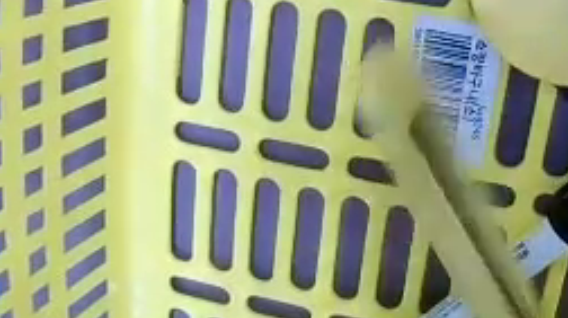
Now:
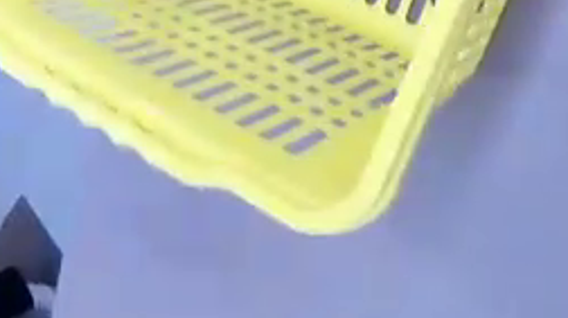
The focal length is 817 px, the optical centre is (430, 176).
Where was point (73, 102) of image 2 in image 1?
out of view
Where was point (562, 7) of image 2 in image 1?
out of view
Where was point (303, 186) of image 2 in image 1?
out of view
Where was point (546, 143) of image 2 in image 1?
out of view
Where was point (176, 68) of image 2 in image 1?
out of view
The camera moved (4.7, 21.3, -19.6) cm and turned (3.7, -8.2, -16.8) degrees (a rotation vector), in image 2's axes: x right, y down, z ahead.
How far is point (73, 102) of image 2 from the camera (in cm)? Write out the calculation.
Match in image 1: out of view, so can't triangulate
Estimated depth ≈ 31.0 cm
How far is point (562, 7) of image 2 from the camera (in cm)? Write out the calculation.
Match in image 1: out of view, so can't triangulate
Estimated depth ≈ 42.4 cm
